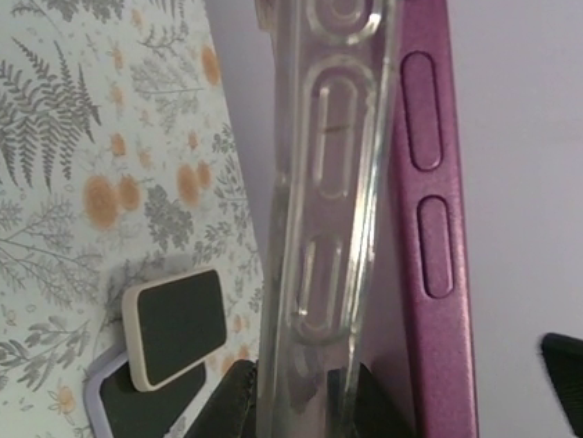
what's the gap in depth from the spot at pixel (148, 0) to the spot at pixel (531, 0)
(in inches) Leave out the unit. 3.8
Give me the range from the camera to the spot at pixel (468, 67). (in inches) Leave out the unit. 27.2
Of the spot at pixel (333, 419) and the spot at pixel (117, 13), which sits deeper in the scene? spot at pixel (117, 13)
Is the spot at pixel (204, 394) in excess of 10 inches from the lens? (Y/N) Y
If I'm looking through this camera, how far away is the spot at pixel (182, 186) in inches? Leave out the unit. 22.7
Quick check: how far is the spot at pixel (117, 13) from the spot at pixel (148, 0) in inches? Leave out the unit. 2.7
